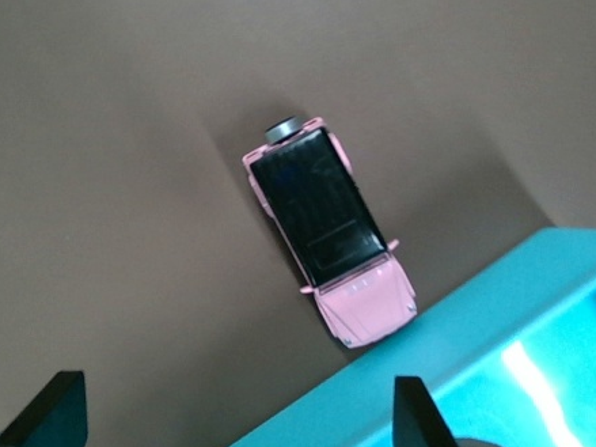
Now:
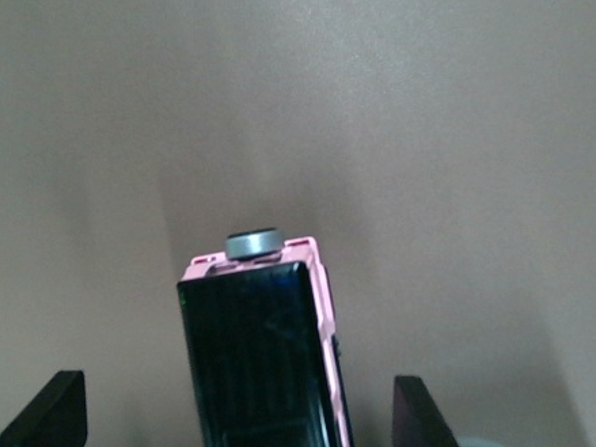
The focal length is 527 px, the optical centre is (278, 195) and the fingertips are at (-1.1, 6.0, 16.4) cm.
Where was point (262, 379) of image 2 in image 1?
[322, 200]
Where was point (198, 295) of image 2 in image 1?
[265, 168]
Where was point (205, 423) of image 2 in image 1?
[292, 249]
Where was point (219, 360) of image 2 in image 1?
[291, 202]
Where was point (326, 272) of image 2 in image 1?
[334, 139]
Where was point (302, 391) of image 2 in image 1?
[347, 203]
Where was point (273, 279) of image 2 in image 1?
[307, 143]
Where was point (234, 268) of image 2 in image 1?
[279, 146]
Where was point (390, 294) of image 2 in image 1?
[379, 141]
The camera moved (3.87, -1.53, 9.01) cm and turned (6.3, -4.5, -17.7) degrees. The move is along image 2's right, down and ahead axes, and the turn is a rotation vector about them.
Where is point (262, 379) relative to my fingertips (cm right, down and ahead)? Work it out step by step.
Match in image 1: (322, 200)
Lens distortion: small
Without the rotation = (322, 200) rotated by (-6.3, 4.5, 17.7) degrees = (351, 278)
Disparity in y = 278 − 379 = -101 px
Pixels from centre = 278 − 195 = 83 px
Depth = (focal length × move down − pixels from centre × move ahead) / disparity = (527 × (-1.53) − 83 × 9.01) / (-101) = (-806.31 − 747.83) / (-101) = -1554.14 / (-101) = 15.4 cm
Right of the camera = (x − centre x) × depth / focal length = (262 − 278) × 15.4 / 527 = -0.5 cm
Down from the camera = (y − centre y) × depth / focal length = (379 − 195) × 15.4 / 527 = 5.4 cm
From the fingertips = (right, down, depth) − fingertips = (-0.5, 5.4, 15.4) − (-1.1, 6.0, 16.4) = (0.6, -0.6, -1.0) cm
Would the fingertips close on that exact spot? yes
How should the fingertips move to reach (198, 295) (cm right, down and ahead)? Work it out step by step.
Match in image 1: (265, 168)
Lens distortion: small
Without the rotation = (265, 168) rotated by (-6.3, 4.5, 17.7) degrees = (306, 229)
Disparity in x = 306 − 198 = 108 px
Pixels from centre = 306 − 278 = 28 px
Depth = (focal length × move right − pixels from centre × move ahead) / disparity = (527 × 3.87 − 28 × 9.01) / 108 = (2039.49 − 252.28) / 108 = 1787.21 / 108 = 16.5 cm
Right of the camera = (x − centre x) × depth / focal length = (198 − 278) × 16.5 / 527 = -2.5 cm
Down from the camera = (y − centre y) × depth / focal length = (295 − 195) × 16.5 / 527 = 3.1 cm
From the fingertips = (right, down, depth) − fingertips = (-2.5, 3.1, 16.5) − (-1.1, 6.0, 16.4) = (-1.4, -2.9, 0.1) cm
Would the fingertips close on that exact spot? no
